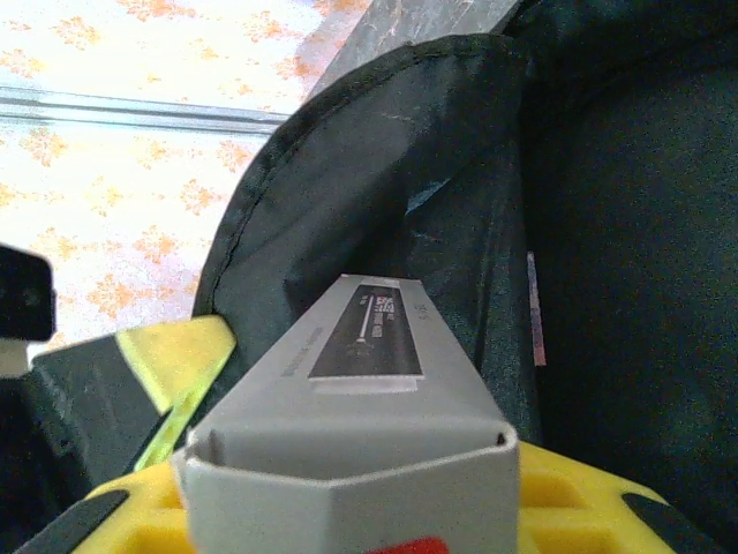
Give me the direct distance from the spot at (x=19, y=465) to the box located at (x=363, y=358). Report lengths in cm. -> 15.6
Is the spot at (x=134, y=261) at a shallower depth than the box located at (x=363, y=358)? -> No.
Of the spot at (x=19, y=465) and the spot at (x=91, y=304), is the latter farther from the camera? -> Yes.
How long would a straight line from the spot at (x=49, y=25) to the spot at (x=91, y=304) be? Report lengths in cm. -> 33.1
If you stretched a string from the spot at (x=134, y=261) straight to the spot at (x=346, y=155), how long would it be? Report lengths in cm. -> 55.2
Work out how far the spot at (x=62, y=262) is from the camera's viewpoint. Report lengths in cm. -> 59.1
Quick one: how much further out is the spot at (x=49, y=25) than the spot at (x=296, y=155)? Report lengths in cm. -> 29.0
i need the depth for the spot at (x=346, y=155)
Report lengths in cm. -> 19.1
